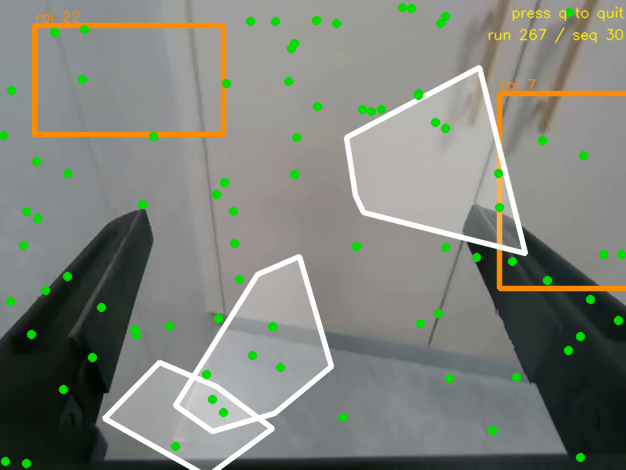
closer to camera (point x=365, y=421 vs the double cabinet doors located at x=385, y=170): the double cabinet doors located at x=385, y=170
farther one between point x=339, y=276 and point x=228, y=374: point x=228, y=374
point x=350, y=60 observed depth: 20.6in
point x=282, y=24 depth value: 20.0in
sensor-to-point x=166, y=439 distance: 27.4in
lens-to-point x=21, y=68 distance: 12.0in
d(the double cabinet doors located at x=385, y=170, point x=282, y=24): 9.2in
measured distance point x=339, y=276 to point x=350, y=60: 13.9in
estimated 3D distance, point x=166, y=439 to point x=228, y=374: 7.3in
